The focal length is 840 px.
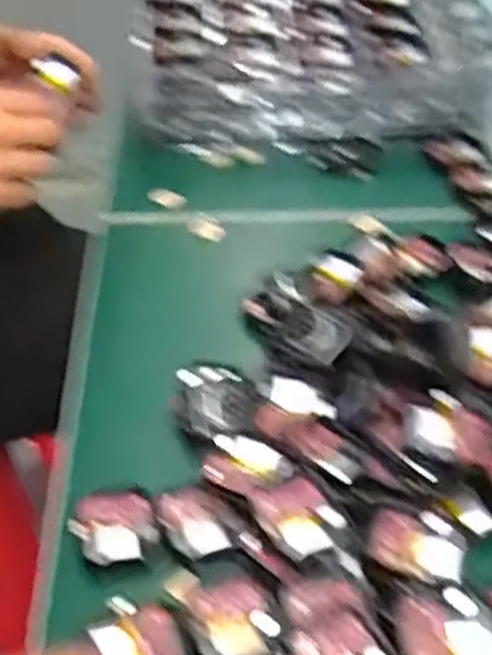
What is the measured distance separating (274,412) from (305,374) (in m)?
0.041

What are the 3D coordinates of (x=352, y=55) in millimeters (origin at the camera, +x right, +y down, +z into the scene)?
(80, -203, 646)

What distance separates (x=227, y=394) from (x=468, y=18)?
0.425 metres

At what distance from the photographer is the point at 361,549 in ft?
1.245

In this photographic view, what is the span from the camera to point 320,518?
386 mm

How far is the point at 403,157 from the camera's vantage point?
662mm

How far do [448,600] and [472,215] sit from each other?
333 mm

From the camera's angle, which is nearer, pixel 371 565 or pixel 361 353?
pixel 371 565

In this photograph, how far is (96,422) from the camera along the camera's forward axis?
0.577 m

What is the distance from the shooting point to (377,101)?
2.127ft

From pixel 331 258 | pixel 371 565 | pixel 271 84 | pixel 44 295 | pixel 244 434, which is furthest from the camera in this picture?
pixel 44 295

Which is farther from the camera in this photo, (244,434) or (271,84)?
(271,84)

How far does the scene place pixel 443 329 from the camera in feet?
1.487

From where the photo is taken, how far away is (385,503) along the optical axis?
0.402 metres

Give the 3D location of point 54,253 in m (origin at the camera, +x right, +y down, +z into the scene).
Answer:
(-0.172, -0.066, 0.763)

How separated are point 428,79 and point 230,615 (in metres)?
0.437

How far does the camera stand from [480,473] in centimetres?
40.8

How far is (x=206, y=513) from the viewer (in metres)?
0.412

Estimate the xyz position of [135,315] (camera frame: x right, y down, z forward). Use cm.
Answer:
(-7.8, -0.9, 59.4)

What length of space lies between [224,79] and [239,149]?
0.174 feet

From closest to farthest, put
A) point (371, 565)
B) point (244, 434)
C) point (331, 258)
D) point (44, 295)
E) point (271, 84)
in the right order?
point (371, 565), point (244, 434), point (331, 258), point (271, 84), point (44, 295)

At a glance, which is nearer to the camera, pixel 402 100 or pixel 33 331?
pixel 402 100
